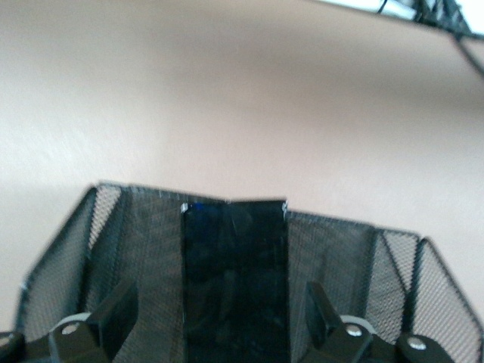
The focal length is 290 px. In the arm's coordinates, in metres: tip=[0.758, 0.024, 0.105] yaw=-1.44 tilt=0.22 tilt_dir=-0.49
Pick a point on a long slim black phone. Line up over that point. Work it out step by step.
Long slim black phone: pixel (234, 264)
Going straight down, the gripper lands at: (221, 278)
Gap right in the picture ≈ 0.008 m
Gap up in the picture ≈ 0.009 m
Picture right, in the arm's axes = (cos(yaw), sin(yaw)) = (cos(-1.44), sin(-1.44)) = (0.130, -0.991)
Picture up, in the arm's axes = (-sin(yaw), cos(yaw)) = (0.991, 0.130)
Move = gap right × picture right + gap up × picture up = 0.008 × (0.130, -0.991) + 0.009 × (0.991, 0.130) = (0.010, -0.007) m
New position = tip + move = (0.758, 0.024) + (0.010, -0.007) = (0.768, 0.017) m
Length of the move = √(0.010² + (-0.007)²) = 0.012 m
Lined up to begin with (within 0.02 m)? 0.012 < 0.02, so yes
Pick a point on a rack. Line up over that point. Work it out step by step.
Rack: pixel (340, 243)
Going straight down, the gripper lands at: (221, 278)
Gap right in the picture ≈ 0.120 m
Gap up in the picture ≈ 0.007 m
Picture right, in the arm's axes = (cos(yaw), sin(yaw)) = (cos(-1.44), sin(-1.44)) = (0.130, -0.991)
Picture up, in the arm's axes = (-sin(yaw), cos(yaw)) = (0.991, 0.130)
Move = gap right × picture right + gap up × picture up = 0.120 × (0.130, -0.991) + 0.007 × (0.991, 0.130) = (0.023, -0.118) m
New position = tip + move = (0.758, 0.024) + (0.023, -0.118) = (0.781, -0.094) m
Length of the move = √(0.023² + (-0.118)²) = 0.120 m
Lined up to begin with (within 0.02 m)? 0.120 ≥ 0.02, so no
